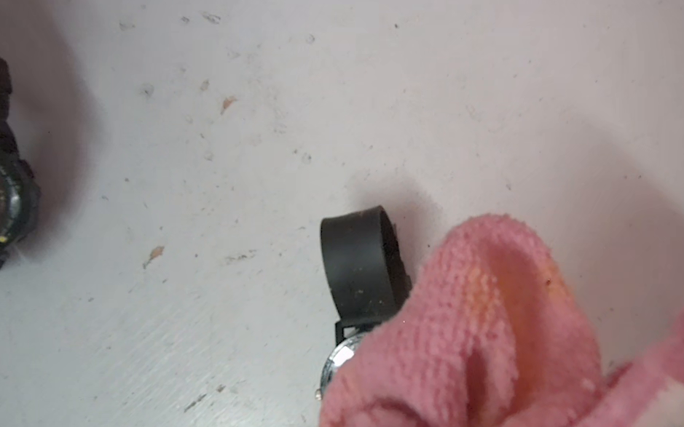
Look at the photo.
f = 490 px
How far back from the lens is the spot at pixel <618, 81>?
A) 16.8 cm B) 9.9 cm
A) 16.8 cm
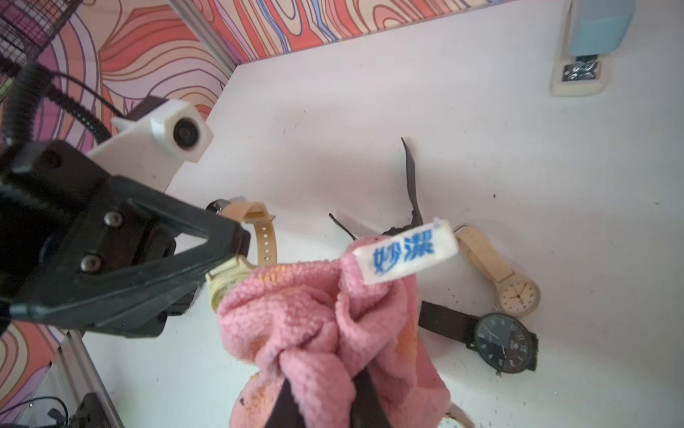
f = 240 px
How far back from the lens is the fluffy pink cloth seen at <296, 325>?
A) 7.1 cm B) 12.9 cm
A) 7.1 cm
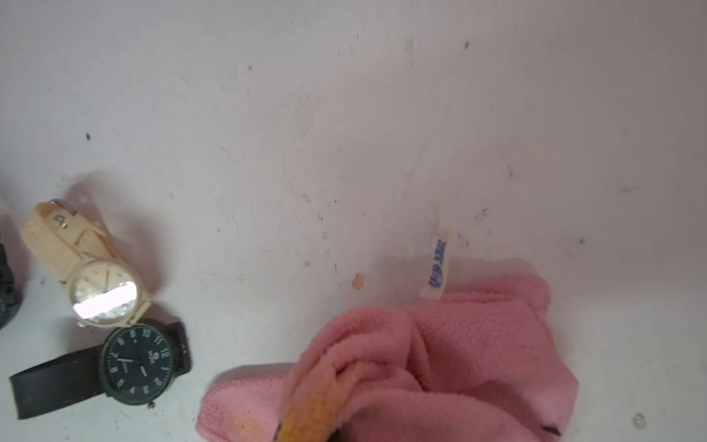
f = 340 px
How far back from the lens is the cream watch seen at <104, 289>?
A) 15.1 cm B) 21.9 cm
A) 15.1 cm
